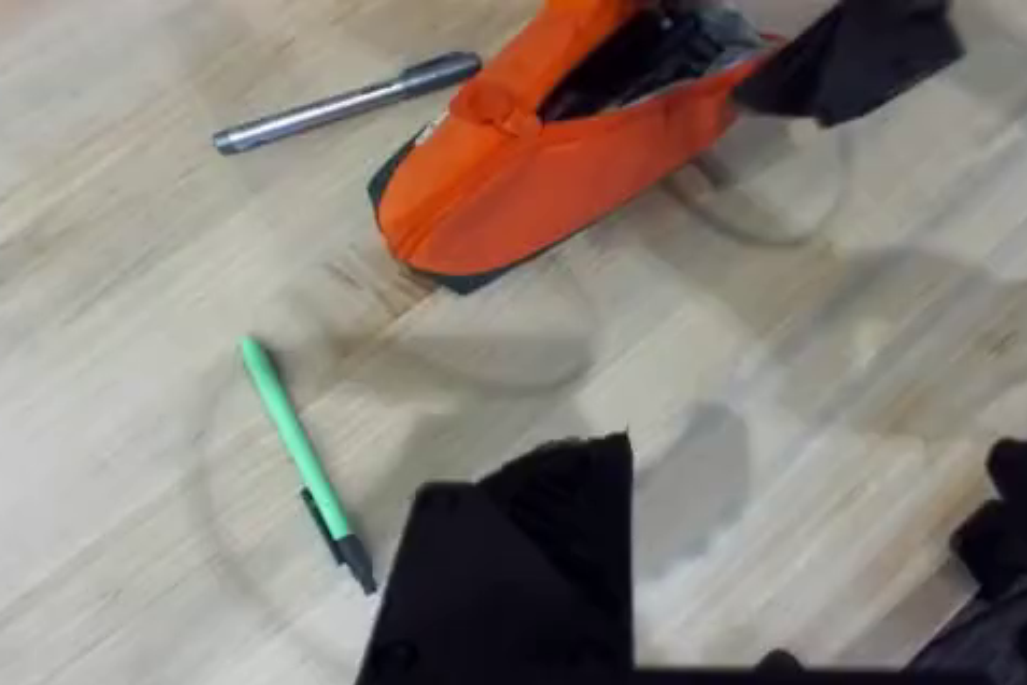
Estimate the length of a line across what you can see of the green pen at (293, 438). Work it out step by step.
Actual size ≈ 14.4 cm
Endpoints: (245, 338), (368, 592)
Apparent size = sqrt((368 - 245)^2 + (592 - 338)^2) = 282 px
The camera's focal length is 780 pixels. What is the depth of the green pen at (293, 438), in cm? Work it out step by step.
Depth = focal length * actual size / apparent size = 780 * 14.4 / 282 = 39.8 cm
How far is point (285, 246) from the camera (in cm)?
40.7
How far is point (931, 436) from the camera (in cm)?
50.7
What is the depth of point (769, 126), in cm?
48.1
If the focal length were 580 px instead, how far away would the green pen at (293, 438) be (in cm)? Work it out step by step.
Depth = focal length * actual size / apparent size = 580 * 14.4 / 282 = 29.6 cm
